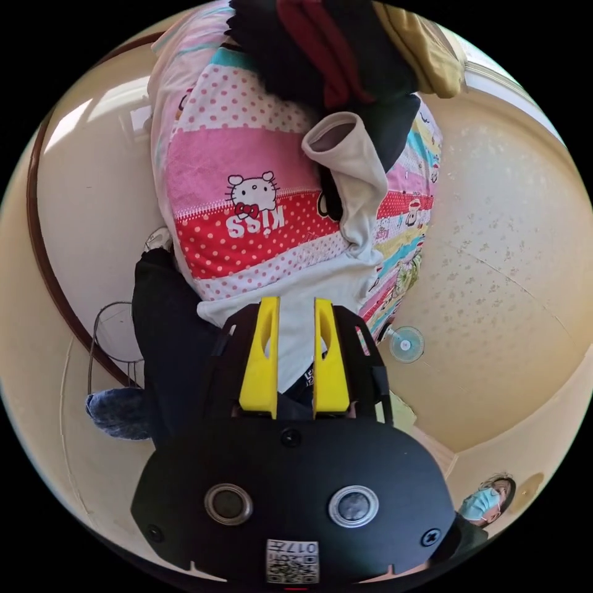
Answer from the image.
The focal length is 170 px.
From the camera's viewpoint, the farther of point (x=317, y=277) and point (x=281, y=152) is point (x=317, y=277).
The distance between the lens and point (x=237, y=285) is 30 centimeters.
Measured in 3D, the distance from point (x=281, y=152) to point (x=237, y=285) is 24 centimeters.
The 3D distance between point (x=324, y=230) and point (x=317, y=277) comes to 12 centimeters.
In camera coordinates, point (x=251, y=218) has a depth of 25 centimeters.
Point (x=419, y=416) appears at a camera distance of 190 centimeters.
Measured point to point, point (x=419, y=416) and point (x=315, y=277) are 288 centimeters apart.
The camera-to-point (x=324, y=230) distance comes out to 39 centimeters.
